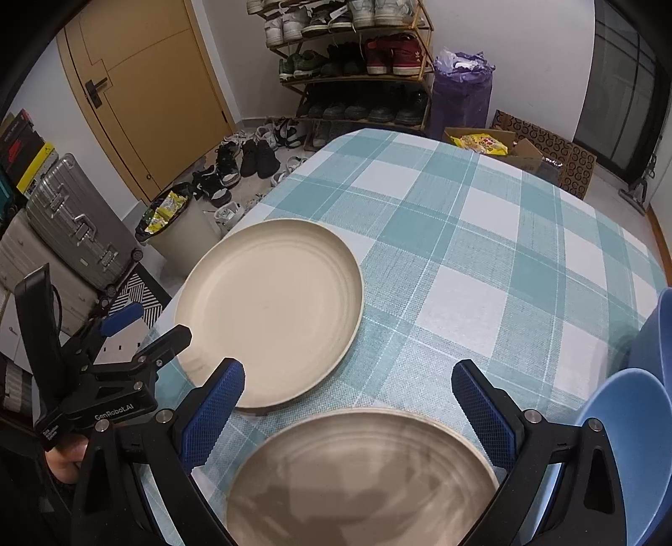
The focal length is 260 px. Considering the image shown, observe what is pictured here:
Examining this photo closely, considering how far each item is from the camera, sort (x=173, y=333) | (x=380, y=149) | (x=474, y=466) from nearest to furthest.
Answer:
(x=474, y=466)
(x=173, y=333)
(x=380, y=149)

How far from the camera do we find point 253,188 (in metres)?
1.105

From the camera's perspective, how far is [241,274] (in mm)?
263

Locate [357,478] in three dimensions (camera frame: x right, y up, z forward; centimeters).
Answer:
(0.7, -13.8, 15.4)

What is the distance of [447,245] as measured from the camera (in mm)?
260

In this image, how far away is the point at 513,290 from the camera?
0.223 metres

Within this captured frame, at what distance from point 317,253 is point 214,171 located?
4.194 ft

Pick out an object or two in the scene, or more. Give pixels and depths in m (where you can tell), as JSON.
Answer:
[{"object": "purple bag", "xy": [459, 92], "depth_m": 0.562}, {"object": "suitcase", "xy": [75, 227]}, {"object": "cardboard box", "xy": [526, 152]}, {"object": "checked tablecloth", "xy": [461, 218], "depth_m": 0.278}]

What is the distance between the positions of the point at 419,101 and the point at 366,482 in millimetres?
1134

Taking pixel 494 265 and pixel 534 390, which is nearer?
pixel 534 390

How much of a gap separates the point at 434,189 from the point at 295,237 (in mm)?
191

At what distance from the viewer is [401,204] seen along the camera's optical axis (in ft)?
0.985

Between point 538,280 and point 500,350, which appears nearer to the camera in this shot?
point 500,350

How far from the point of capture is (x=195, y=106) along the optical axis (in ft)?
3.985

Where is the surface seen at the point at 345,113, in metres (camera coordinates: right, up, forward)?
(-0.009, 0.752, 0.909)

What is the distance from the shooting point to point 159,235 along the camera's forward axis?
630mm

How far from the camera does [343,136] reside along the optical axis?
41.4cm

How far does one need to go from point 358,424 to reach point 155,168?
190.4cm
